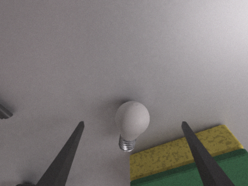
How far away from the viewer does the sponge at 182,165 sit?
4.7 in

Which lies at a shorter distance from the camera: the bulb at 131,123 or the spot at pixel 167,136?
the bulb at 131,123

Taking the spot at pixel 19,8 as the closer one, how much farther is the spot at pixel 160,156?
1.7 in

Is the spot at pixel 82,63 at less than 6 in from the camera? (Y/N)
Y

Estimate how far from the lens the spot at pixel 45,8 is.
3.5 in

